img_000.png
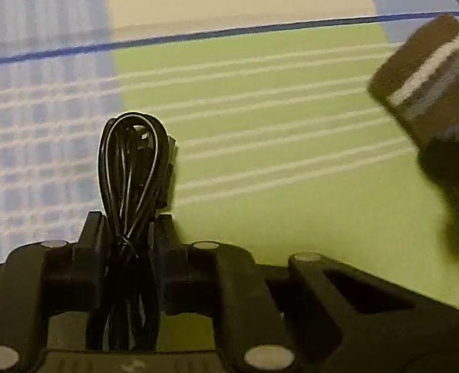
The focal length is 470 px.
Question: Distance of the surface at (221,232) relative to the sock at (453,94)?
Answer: The distance is about 12.7 cm.

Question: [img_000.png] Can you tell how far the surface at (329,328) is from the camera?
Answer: Maybe 7.8 cm.

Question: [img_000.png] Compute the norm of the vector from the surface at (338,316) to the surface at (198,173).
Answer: Roughly 11.8 cm in a straight line.

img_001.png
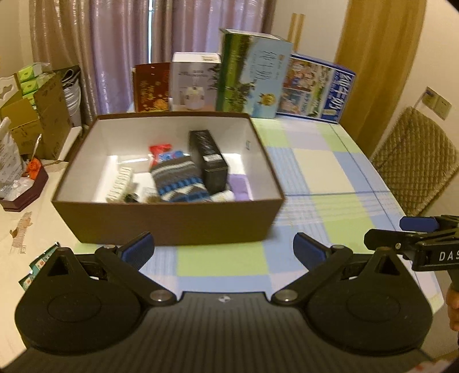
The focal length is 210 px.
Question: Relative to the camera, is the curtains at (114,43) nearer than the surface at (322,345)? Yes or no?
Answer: No.

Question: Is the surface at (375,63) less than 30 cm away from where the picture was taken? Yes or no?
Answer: No.

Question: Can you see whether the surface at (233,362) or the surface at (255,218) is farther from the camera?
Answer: The surface at (255,218), it's more distant.

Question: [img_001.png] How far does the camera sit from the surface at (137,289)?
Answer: About 6.1 cm.

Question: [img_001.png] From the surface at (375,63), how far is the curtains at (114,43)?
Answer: Around 158.6 cm.

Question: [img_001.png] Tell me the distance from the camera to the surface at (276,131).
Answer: Depth: 64.5 cm.

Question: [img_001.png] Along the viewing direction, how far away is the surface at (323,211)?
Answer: 43.7 cm from the camera.

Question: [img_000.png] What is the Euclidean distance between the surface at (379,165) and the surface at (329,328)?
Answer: About 14.7 cm, straight-line.

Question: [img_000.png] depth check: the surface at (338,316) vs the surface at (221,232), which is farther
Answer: The surface at (221,232) is the more distant one.

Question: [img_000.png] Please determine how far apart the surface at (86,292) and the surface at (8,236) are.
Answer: About 8.0 cm apart.

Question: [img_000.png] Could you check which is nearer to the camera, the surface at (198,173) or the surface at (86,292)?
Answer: Pretty sure it's the surface at (86,292).

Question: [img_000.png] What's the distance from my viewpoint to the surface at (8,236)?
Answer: Its depth is about 16.0 cm.

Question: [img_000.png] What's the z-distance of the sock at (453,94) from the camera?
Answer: Looks like 20.4 cm.

